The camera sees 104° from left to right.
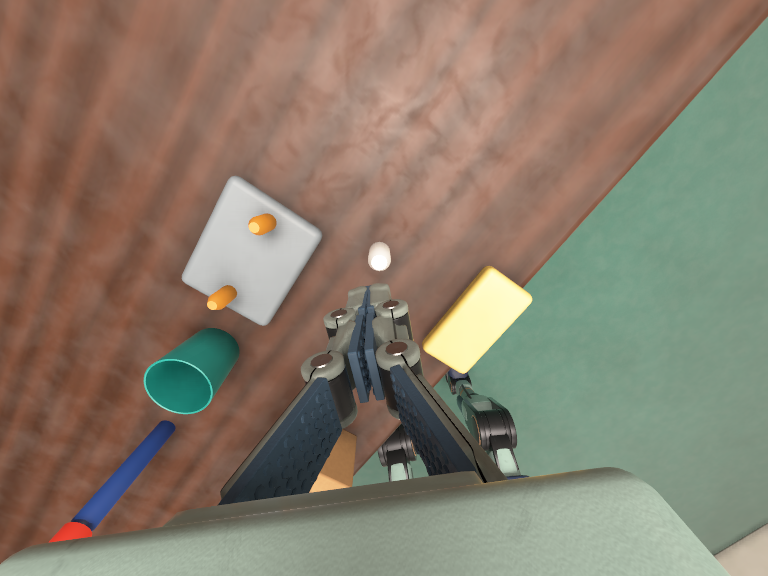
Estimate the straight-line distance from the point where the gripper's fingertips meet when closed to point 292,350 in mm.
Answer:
257

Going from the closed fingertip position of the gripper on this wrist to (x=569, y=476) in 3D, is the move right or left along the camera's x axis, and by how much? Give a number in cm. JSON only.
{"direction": "right", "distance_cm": 3.2}

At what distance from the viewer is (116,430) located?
43.5 centimetres

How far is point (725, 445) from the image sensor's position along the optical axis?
56.75 inches

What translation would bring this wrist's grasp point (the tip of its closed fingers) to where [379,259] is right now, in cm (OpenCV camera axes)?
(0.3, -4.4, 13.5)

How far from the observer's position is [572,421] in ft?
4.54

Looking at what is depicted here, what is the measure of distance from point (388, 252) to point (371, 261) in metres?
0.02

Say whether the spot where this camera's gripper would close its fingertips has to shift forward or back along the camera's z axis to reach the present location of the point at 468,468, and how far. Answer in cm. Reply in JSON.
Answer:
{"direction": "back", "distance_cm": 10.7}

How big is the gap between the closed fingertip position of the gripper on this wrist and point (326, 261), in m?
0.20

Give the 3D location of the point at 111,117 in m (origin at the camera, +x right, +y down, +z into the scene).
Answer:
(-0.269, -0.168, 0.298)

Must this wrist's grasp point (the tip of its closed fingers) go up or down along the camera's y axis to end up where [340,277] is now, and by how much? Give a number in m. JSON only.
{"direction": "up", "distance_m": 0.028}

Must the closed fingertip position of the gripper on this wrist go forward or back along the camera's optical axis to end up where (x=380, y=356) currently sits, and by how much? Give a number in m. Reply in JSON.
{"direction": "back", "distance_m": 0.064}

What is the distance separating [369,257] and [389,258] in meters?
0.02

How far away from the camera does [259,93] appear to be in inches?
11.51

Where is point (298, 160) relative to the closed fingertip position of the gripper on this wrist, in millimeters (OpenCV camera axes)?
(-82, -148, 144)

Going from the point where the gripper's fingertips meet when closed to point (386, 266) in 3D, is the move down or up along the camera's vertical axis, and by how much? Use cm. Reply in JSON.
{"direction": "up", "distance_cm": 3.8}

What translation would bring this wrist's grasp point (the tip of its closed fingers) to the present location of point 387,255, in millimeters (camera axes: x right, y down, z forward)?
(11, -49, 139)

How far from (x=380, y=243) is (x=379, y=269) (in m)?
0.04

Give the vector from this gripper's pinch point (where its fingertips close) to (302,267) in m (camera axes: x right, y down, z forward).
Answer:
(-0.084, -0.039, 0.170)

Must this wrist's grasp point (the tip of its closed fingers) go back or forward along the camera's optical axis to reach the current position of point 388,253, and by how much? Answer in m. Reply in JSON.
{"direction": "forward", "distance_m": 0.142}
